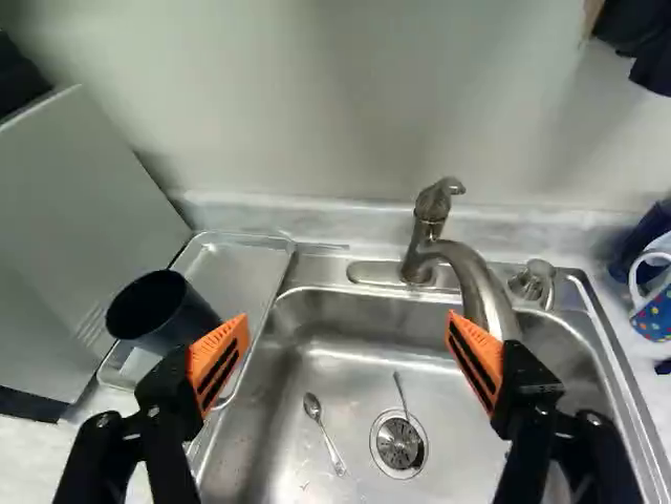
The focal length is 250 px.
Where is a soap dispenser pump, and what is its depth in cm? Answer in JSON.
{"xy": [534, 281], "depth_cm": 42.3}
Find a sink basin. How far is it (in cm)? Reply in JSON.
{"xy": [346, 369], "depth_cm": 57.0}
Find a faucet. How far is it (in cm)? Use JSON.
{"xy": [478, 284], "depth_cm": 23.0}
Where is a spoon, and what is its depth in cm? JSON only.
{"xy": [324, 431], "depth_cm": 50.1}
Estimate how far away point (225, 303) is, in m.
0.47
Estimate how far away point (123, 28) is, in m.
0.32
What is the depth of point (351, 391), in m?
0.54
